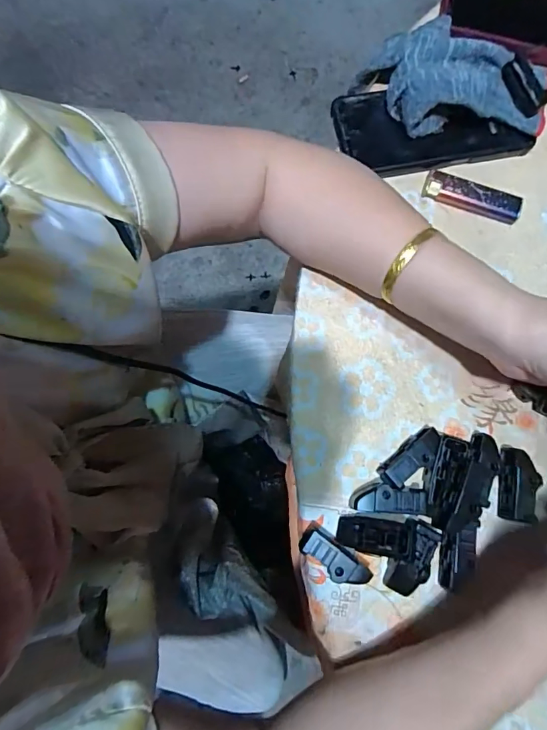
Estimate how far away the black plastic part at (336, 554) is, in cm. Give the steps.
Endpoints: (306, 529), (366, 583)
Physical span ≈ 5.5 cm
Span in the image = √((366 - 306)² + (583 - 529)²) = 81 px
Focal length ≈ 430 px
Depth = focal length · physical span / span in the image = 430 · 5.5 / 81 = 29.2 cm
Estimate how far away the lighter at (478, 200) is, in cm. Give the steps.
Endpoints: (424, 181), (520, 213)
Physical span ≈ 8.3 cm
Span in the image = √((520 - 424)² + (213 - 181)²) = 101 px
Depth = focal length · physical span / span in the image = 430 · 8.3 / 101 = 35.3 cm
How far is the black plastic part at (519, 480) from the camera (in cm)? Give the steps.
Endpoints: (521, 449), (514, 522)
Physical span ≈ 5.2 cm
Span in the image = √((521 - 514)² + (522 - 449)²) = 73 px
Depth = focal length · physical span / span in the image = 430 · 5.2 / 73 = 30.6 cm
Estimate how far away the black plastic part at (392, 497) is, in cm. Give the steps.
Endpoints: (351, 495), (426, 499)
Physical span ≈ 5.3 cm
Span in the image = √((426 - 351)² + (499 - 495)²) = 75 px
Depth = focal length · physical span / span in the image = 430 · 5.3 / 75 = 30.4 cm
